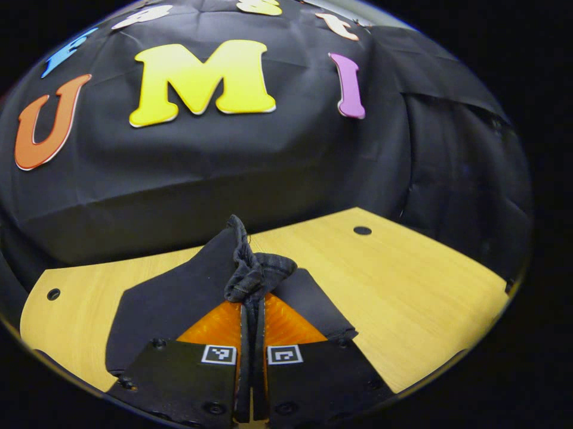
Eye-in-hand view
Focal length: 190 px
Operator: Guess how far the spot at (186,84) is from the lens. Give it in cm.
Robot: Approx. 30.6 cm.
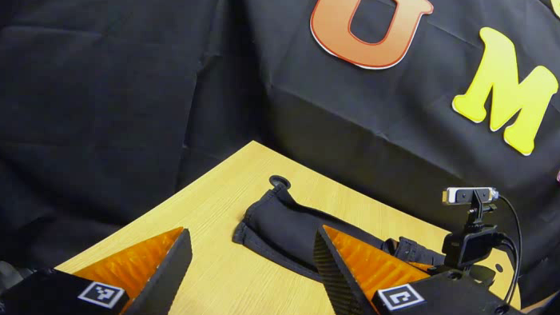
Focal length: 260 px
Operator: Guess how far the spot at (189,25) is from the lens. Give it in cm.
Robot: Approx. 58.4 cm.
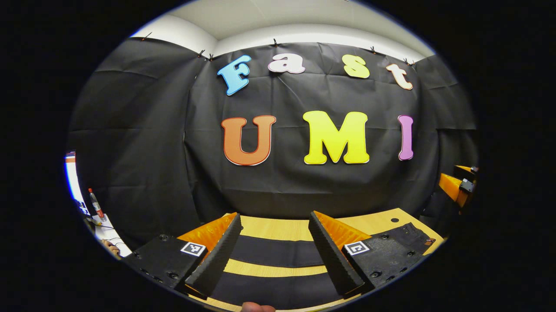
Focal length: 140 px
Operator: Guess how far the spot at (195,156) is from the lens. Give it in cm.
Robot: Approx. 75.8 cm.
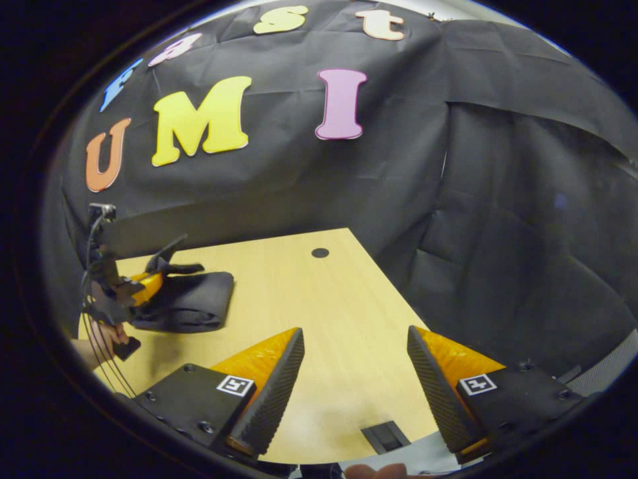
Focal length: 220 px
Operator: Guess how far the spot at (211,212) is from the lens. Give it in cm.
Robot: Approx. 69.0 cm.
